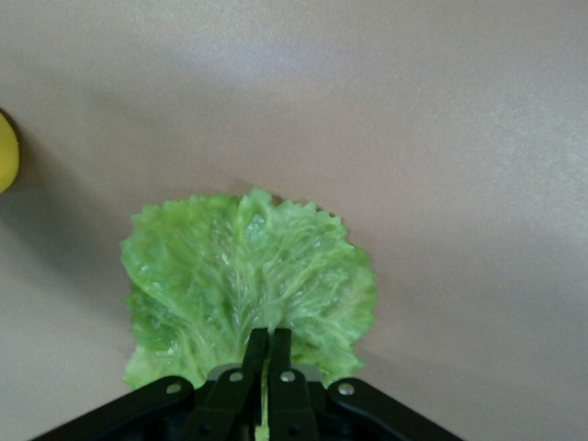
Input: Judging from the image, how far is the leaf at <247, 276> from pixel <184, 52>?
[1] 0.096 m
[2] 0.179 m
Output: [1] 0.096 m
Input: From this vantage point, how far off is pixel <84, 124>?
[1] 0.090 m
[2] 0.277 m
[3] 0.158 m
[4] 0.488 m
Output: [3] 0.158 m
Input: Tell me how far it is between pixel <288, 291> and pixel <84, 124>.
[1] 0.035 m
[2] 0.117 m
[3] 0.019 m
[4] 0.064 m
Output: [2] 0.117 m
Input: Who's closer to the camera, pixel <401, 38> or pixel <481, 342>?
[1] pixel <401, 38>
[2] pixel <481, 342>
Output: [1] pixel <401, 38>
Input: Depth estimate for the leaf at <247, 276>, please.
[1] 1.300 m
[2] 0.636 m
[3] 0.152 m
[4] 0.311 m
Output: [3] 0.152 m
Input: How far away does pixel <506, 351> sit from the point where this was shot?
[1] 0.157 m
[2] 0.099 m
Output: [1] 0.157 m
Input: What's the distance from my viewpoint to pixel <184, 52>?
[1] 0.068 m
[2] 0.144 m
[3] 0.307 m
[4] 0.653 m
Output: [2] 0.144 m
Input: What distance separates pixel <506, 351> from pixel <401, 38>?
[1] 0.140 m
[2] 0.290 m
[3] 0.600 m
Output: [1] 0.140 m
